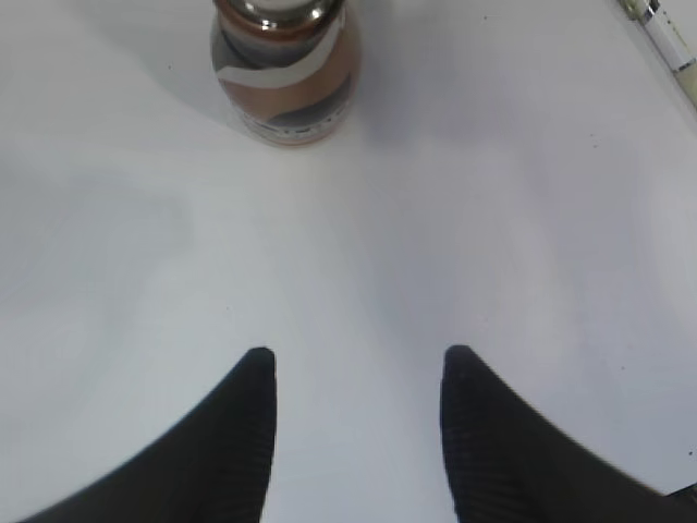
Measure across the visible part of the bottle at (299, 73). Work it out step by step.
Real size ≈ 5.4 cm
Endpoints: (216, 73), (358, 73)
Size in pixels = 358 - 216 = 142 px
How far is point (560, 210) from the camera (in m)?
0.29
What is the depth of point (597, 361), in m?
0.30
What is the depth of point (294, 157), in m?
0.29
